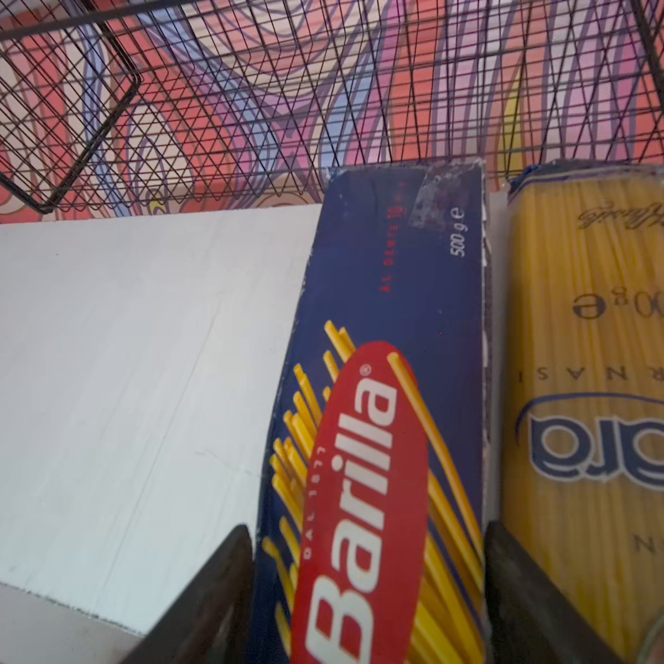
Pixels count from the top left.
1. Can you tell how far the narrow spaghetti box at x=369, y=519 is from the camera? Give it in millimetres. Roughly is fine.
90
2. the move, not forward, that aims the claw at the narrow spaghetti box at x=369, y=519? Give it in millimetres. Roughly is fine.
right: 3; up: 9
